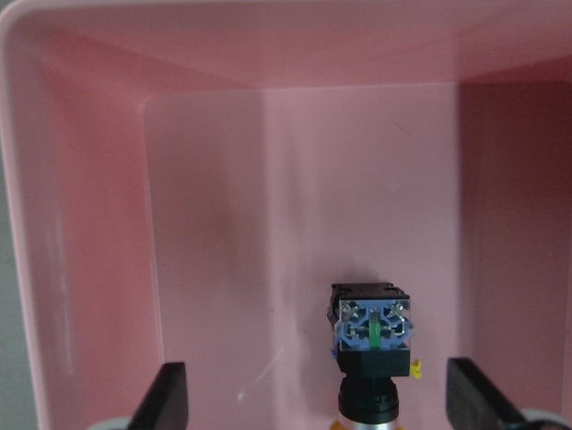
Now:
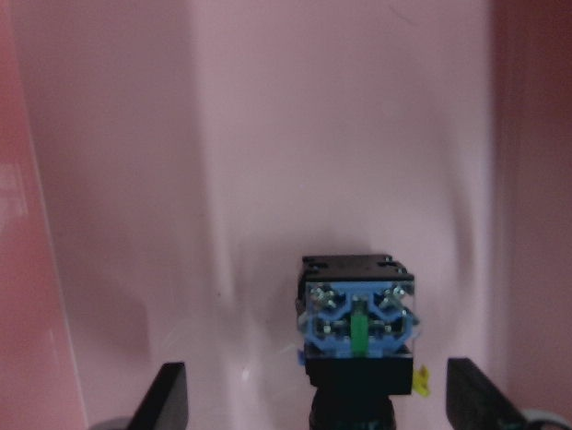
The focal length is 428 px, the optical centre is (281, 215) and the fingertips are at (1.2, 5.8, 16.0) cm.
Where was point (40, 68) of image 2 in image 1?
[160, 150]
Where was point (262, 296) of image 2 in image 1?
[302, 311]
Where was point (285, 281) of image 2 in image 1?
[318, 301]
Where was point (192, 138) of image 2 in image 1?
[260, 198]
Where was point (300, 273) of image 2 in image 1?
[331, 295]
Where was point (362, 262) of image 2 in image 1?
[374, 287]
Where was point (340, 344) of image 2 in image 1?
[362, 341]
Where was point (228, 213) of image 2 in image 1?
[282, 251]
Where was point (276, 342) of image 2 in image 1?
[312, 344]
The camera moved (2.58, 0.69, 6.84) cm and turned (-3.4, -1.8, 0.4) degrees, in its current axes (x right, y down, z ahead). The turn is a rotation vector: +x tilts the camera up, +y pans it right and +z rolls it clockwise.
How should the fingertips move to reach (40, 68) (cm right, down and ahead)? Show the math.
In image 1: (160, 150)
Lens distortion: small
With the camera's turn undone = (160, 150) rotated by (3.4, 1.8, -0.4) degrees = (173, 125)
Shift in x = 173 - 40 = 133 px
Pixels from centre = 173 - 281 = -108 px
Depth = (focal length * move right - pixels from centre * move ahead) / shift = (428 * 2.58 - (-108) * 6.84) / 133 = (1104.24 - (-738.72)) / 133 = 1842.96 / 133 = 13.9 cm
Right of the camera = (x - centre x) * depth / focal length = (40 - 281) * 13.9 / 428 = -7.8 cm
Down from the camera = (y - centre y) * depth / focal length = (68 - 215) * 13.9 / 428 = -4.8 cm
Offset = (right, down, depth) - fingertips = (-7.8, -4.8, 13.9) - (1.2, 5.8, 16.0) = (-9.0, -10.6, -2.1) cm
Is that point where the fingertips would close? no
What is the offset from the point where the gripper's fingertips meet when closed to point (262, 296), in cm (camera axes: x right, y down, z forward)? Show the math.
In image 1: (302, 311)
Lens distortion: small
With the camera's turn undone = (302, 311) rotated by (3.4, 1.8, -0.4) degrees = (316, 285)
Shift in x = 316 - 262 = 54 px
Pixels from centre = 316 - 281 = 35 px
Depth = (focal length * move right - pixels from centre * move ahead) / shift = (428 * 2.58 - 35 * 6.84) / 54 = (1104.24 - 239.4) / 54 = 864.84 / 54 = 16.0 cm
Right of the camera = (x - centre x) * depth / focal length = (262 - 281) * 16.0 / 428 = -0.7 cm
Down from the camera = (y - centre y) * depth / focal length = (296 - 215) * 16.0 / 428 = 3.0 cm
Offset = (right, down, depth) - fingertips = (-0.7, 3.0, 16.0) - (1.2, 5.8, 16.0) = (-1.9, -2.8, 0.0) cm
Is that point where the fingertips would close? no
